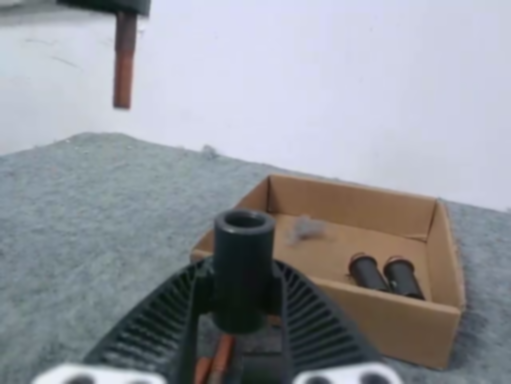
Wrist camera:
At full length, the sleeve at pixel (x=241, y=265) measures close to 3.8 cm.
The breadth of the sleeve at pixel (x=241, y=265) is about 1.8 cm.
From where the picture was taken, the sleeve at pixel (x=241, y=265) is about 10.6 cm away.
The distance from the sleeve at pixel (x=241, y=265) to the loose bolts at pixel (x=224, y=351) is 11.9 cm.
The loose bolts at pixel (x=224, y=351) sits 20.3 cm from the camera.
